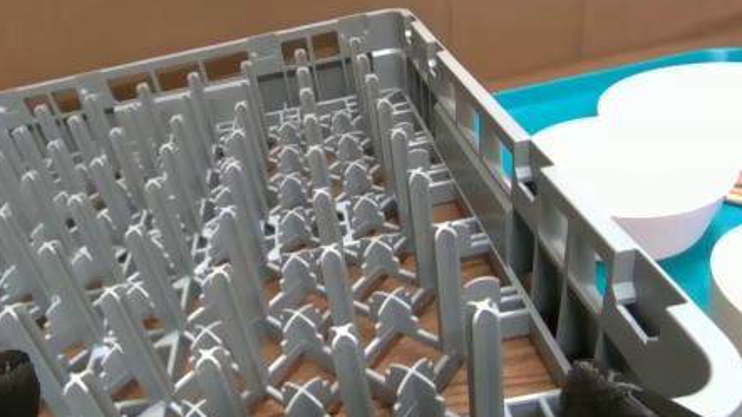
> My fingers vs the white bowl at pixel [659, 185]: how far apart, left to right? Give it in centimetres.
22.8 cm right
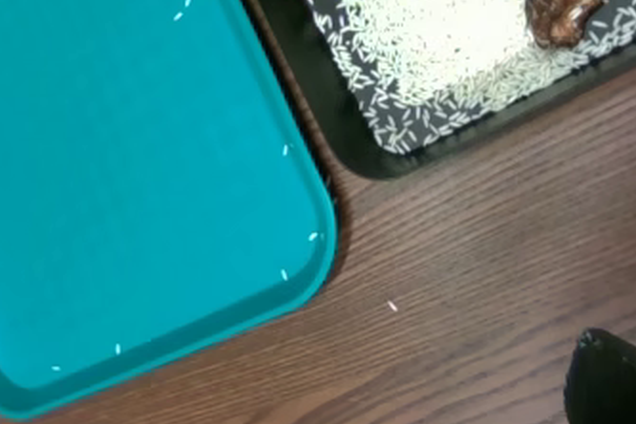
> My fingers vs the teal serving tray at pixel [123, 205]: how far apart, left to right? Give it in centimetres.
9.1 cm left
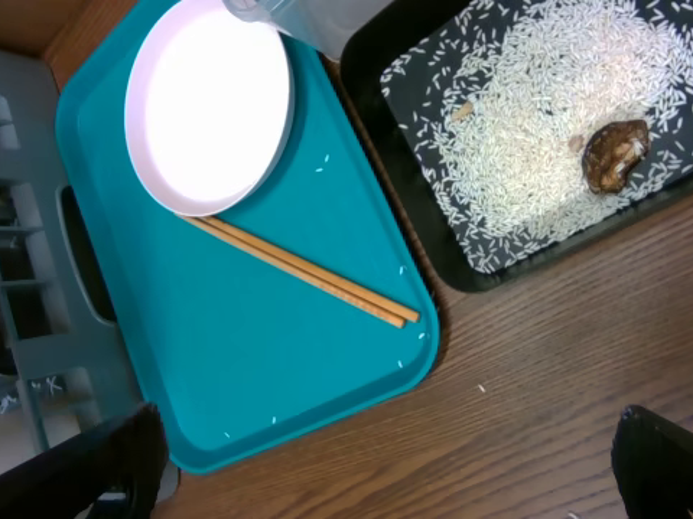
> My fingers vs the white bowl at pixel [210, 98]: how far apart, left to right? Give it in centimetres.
15.7 cm left
